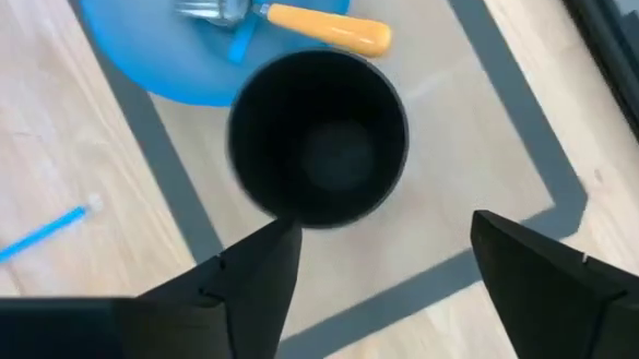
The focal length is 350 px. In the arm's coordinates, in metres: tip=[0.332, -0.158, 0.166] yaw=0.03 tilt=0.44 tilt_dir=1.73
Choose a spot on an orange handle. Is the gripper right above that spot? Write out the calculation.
Orange handle: at (327, 30)
Going straight down, the gripper lands at: (378, 205)
Error right in the picture ≈ -0.029 m
Error up in the picture ≈ 0.098 m
Picture right, in the arm's axes = (cos(yaw), sin(yaw)) = (cos(0.03), sin(0.03)) = (1.000, 0.030)
Picture up, in the arm's axes = (-sin(yaw), cos(yaw)) = (-0.030, 1.000)
Move = error right * picture right + error up * picture up = -0.029 * (1.000, 0.030) + 0.098 * (-0.030, 1.000) = (-0.032, 0.097) m
New position = tip + move = (0.332, -0.158) + (-0.032, 0.097) = (0.300, -0.061) m
Length of the move = sqrt((-0.032)^2 + 0.097^2) = 0.102 m
Lined up (within 0.02 m)? 0.102 >= 0.02, so no
